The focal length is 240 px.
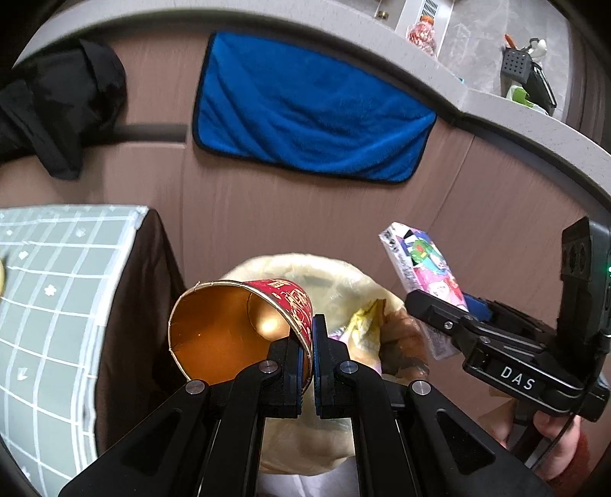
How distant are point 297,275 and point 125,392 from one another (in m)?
0.228

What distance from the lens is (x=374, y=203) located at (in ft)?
1.295

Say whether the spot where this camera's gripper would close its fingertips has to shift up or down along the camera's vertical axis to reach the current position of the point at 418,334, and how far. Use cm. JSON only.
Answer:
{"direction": "down", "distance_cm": 5.2}

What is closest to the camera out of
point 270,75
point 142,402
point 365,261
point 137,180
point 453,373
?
point 142,402

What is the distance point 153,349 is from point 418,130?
0.492 metres

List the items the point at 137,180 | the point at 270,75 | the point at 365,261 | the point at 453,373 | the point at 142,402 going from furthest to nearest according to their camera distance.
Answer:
the point at 365,261
the point at 453,373
the point at 137,180
the point at 270,75
the point at 142,402

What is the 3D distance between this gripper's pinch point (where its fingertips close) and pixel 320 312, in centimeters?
17.1

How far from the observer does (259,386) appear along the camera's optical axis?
66 millimetres

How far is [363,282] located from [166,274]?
27.8cm

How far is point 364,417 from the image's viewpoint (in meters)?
0.053

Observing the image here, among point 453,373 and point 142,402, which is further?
point 453,373

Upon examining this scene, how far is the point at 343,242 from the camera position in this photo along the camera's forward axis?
43.3 centimetres

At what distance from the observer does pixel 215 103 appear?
220 mm

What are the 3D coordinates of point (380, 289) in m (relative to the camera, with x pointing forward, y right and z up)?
(0.280, 0.092, -0.038)

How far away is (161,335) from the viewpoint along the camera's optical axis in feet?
0.876

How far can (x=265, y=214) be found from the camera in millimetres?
352

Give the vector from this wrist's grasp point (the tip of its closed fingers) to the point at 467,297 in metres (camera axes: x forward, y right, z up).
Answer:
(0.029, 0.134, 0.003)

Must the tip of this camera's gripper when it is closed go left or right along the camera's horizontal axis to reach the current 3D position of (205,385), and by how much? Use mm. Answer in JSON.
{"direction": "left", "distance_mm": 33}

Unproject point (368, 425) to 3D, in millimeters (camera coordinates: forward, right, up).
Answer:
(49, 16, -44)

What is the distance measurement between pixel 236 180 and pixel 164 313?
0.709 feet

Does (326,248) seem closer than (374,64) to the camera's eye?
No

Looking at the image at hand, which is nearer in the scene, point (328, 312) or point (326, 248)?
point (328, 312)

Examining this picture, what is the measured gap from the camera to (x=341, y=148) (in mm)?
306

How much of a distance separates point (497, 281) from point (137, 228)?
1.628 feet

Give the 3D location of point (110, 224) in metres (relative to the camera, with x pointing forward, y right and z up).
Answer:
(0.222, -0.253, 0.044)

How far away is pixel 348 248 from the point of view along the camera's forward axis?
0.446m

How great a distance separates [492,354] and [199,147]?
1.111 feet
